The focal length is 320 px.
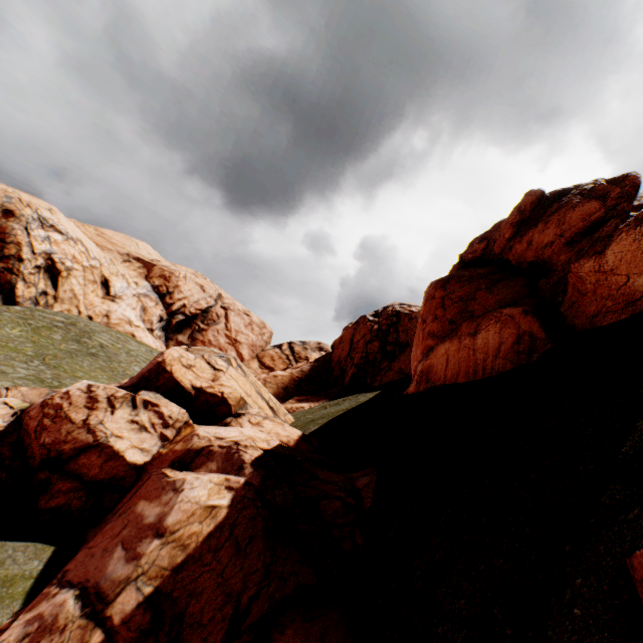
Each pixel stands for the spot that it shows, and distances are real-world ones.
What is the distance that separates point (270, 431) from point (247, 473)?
6.87 metres

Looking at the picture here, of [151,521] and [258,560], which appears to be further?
[151,521]

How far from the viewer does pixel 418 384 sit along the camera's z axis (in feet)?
50.9

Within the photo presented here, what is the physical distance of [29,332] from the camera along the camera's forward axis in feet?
87.5

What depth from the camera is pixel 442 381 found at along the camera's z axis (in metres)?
14.7

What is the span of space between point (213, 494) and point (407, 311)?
31.2 metres

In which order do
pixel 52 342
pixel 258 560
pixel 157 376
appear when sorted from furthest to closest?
pixel 52 342
pixel 157 376
pixel 258 560

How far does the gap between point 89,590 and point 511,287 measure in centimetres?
1699

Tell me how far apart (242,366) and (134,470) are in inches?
426

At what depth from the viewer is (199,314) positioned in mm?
60375

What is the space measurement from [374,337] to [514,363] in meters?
23.1

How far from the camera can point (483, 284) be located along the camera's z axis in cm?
1517

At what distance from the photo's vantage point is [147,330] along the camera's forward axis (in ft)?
166

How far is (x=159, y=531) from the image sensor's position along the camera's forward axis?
7.28 metres

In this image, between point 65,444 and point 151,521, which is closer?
point 151,521

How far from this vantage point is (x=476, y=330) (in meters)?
13.7

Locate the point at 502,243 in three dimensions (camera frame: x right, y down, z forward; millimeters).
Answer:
(8553, -3673, 15164)

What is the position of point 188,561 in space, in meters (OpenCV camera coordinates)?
(-2.86, 5.15, 6.91)

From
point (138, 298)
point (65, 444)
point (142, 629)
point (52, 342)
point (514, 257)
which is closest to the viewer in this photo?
point (142, 629)

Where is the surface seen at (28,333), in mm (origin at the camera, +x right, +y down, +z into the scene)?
(-24026, 948, 26375)

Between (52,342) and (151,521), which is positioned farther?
(52,342)

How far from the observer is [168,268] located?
56.4 meters

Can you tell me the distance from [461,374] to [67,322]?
36.3 metres
